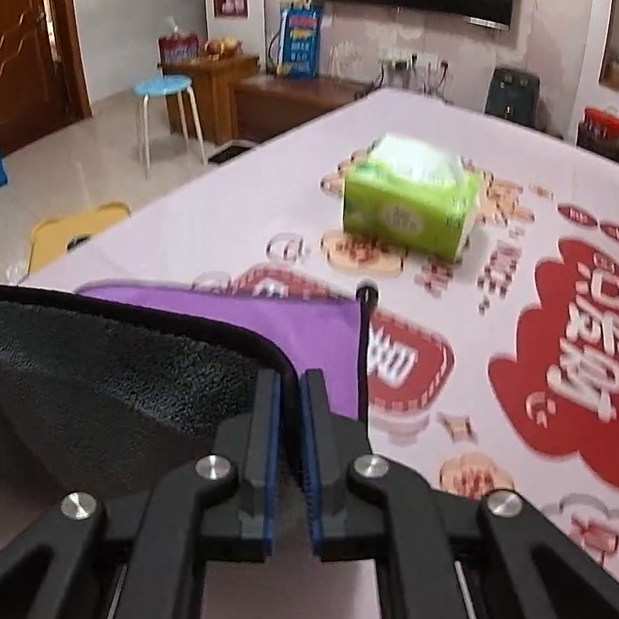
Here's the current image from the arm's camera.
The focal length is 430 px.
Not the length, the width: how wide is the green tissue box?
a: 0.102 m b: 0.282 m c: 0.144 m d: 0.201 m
c
